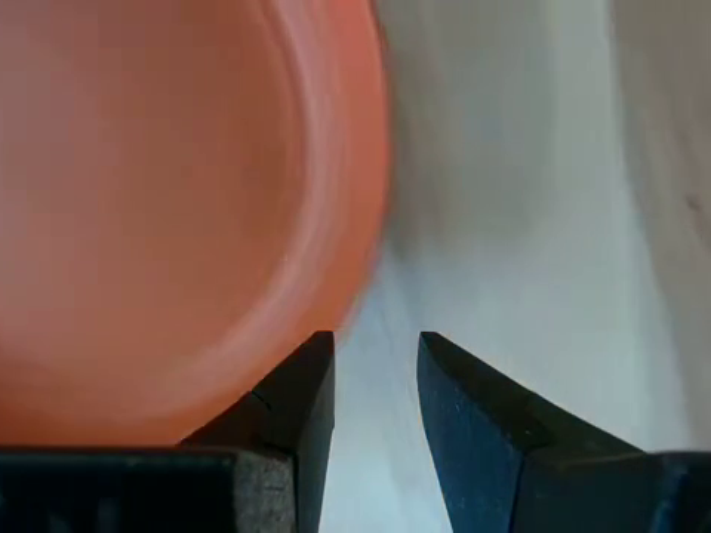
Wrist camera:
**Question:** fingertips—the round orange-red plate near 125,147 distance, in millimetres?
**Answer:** 99 mm

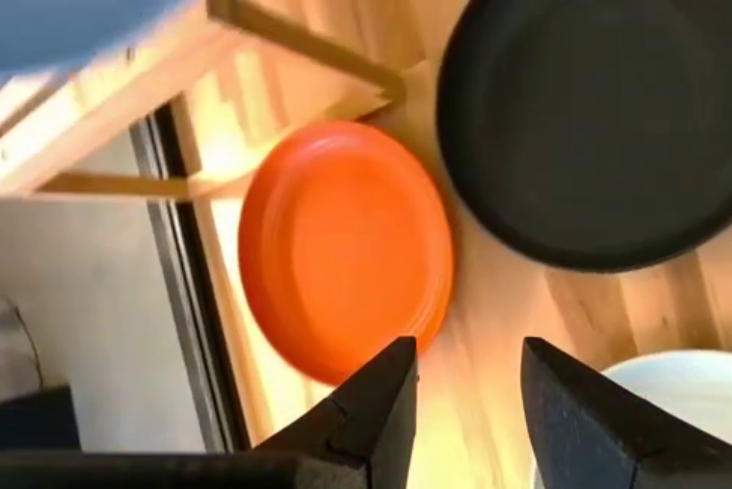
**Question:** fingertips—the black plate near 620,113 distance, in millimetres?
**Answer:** 229 mm

